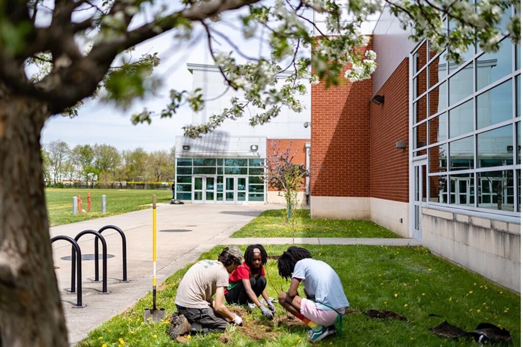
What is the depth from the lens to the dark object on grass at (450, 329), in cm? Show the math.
Edges: (429, 329), (466, 332)
Physical span across the line of sight ~ 38.8 cm
Span in pixels = sqrt((466 - 429)**2 + (332 - 329)**2) = 37 px
Focal length ~ 550 px
Distance = focal length * physical span / span in pixels = 550 * 38.8 / 37 = 576.8 cm
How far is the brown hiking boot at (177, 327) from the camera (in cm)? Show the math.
Edges: (184, 315), (175, 341)
Physical span across the line of sight ~ 28.4 cm
Span in pixels = sqrt((184 - 175)**2 + (341 - 315)**2) = 28 px
Distance = focal length * physical span / span in pixels = 550 * 28.4 / 28 = 557.9 cm
